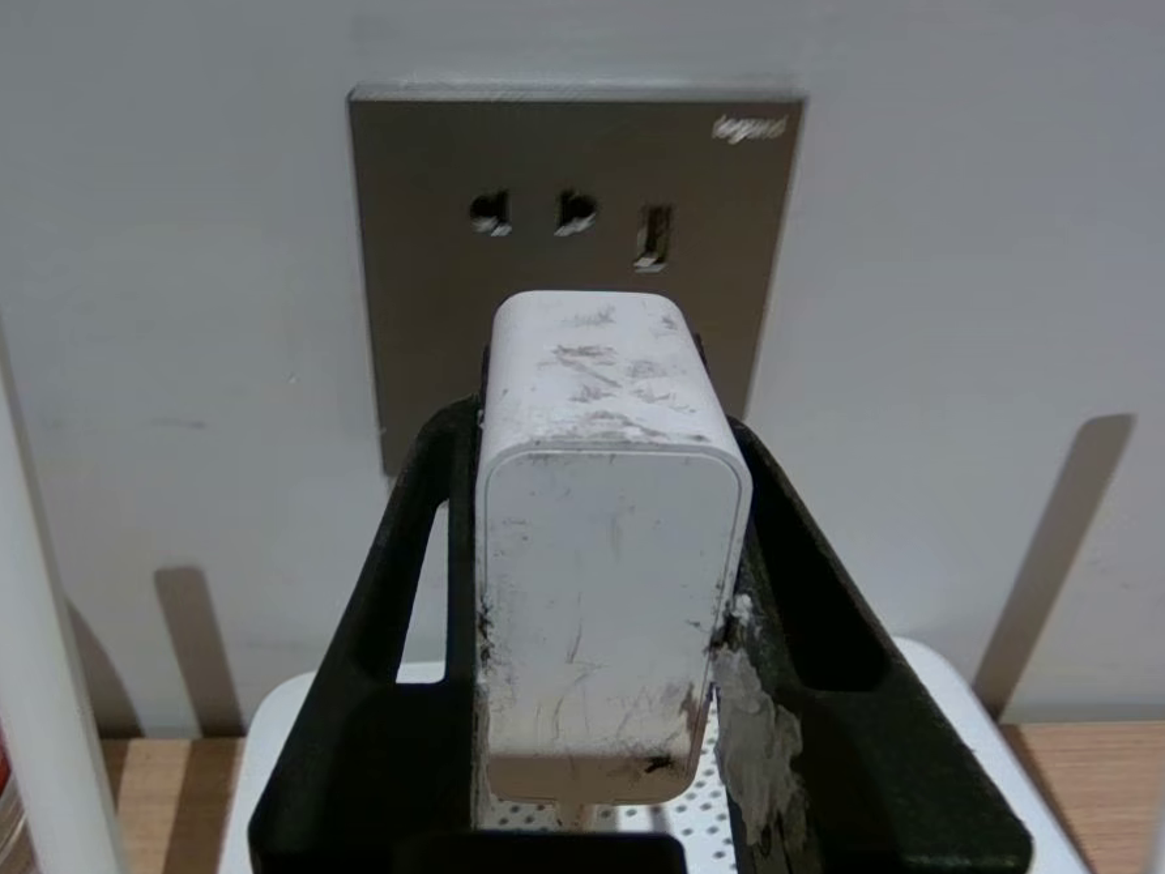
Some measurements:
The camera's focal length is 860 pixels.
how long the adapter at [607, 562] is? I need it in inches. Approximately 2.7 inches
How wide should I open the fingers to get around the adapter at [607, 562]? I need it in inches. Approximately 1.2 inches
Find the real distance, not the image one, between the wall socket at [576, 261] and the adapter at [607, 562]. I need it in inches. Approximately 4.1 inches
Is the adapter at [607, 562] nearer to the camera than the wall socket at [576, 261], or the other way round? The adapter
